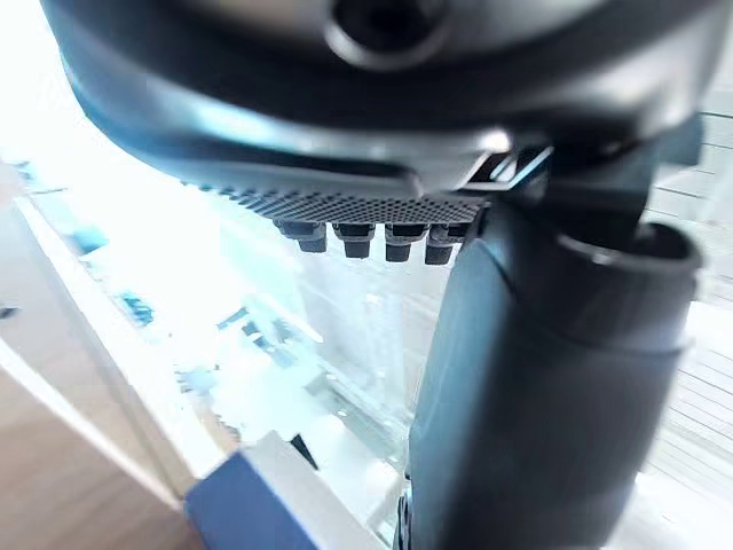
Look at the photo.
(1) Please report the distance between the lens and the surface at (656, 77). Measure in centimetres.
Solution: The camera is 3.7cm from the surface at (656, 77).
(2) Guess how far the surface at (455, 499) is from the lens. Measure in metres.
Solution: Maybe 0.061m.
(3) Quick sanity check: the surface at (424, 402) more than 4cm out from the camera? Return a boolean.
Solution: True
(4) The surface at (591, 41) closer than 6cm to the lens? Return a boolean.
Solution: True
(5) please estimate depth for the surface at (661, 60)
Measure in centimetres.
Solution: Looks like 3.6cm.
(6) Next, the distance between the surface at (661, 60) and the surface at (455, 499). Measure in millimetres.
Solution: Close to 68mm.
